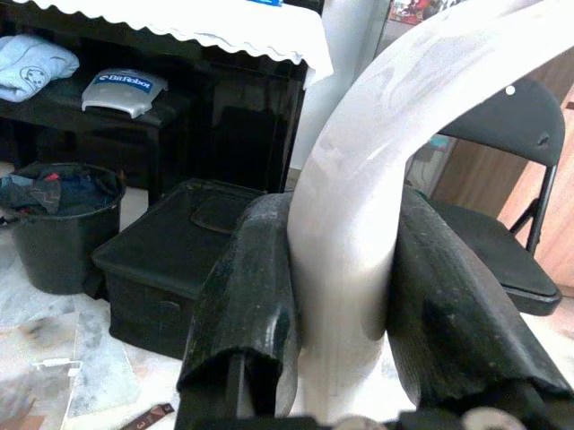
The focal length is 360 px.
Operator: Ranking the point at (150,208) and the point at (168,313) by distance from the camera, which comes out farther?
Robot: point at (150,208)
Operator: Distance to the point at (505,203) exceeds distance to the point at (282,236) by how much, in cm?
Robot: 111.2
Operator: What's the distance from my viewpoint to the point at (484,141), in cm?
Robot: 89.1
Operator: Estimate how far from the lens the point at (19,29) is. [cm]
Robot: 96.9
Operator: depth of the point at (522,119)
[cm]
Robot: 86.4
Operator: How far is the point at (282,236) away from the point at (150,208), in cm?
Robot: 96.6
